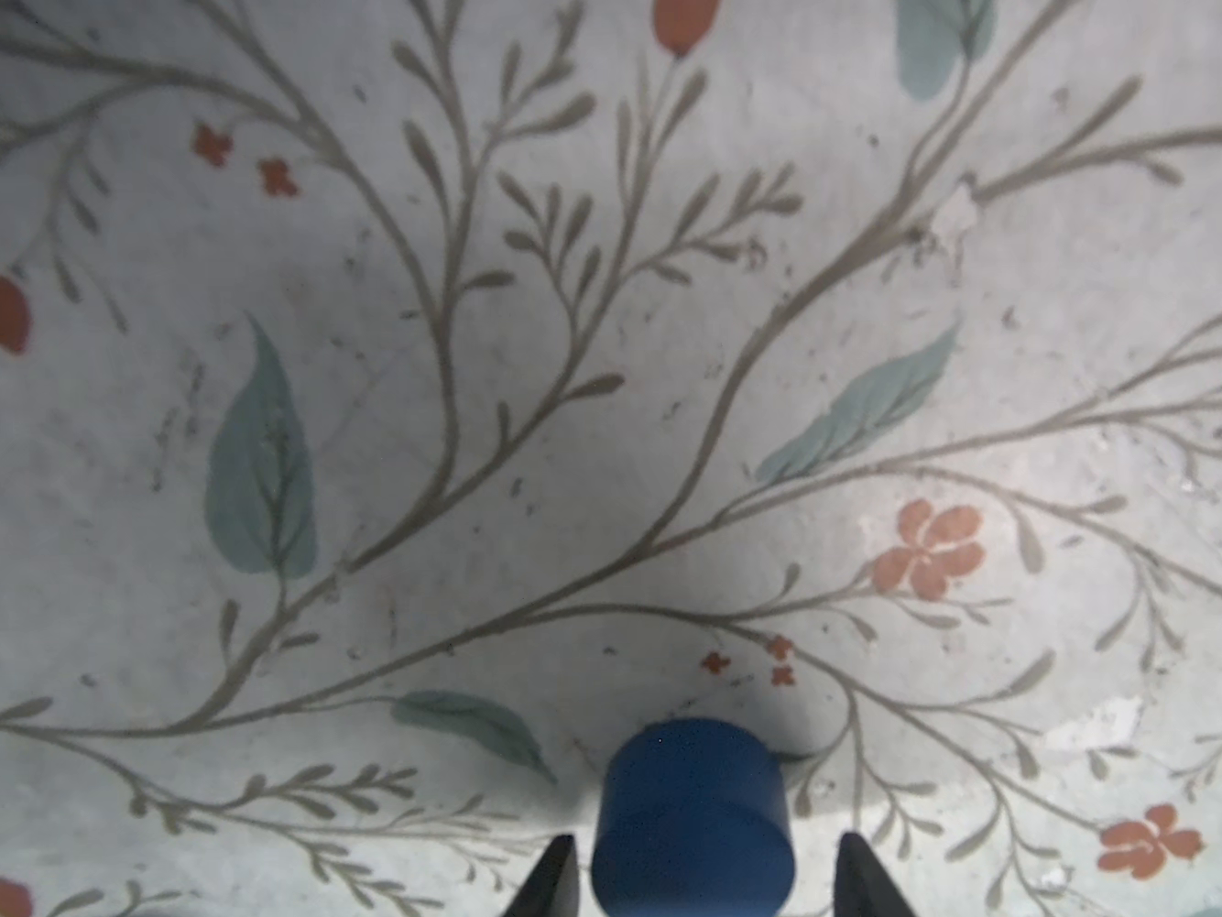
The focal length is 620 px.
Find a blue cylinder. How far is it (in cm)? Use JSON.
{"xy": [694, 856], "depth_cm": 8.6}
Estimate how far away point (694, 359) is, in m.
0.075
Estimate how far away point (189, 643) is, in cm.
8.9
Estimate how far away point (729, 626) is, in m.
0.090
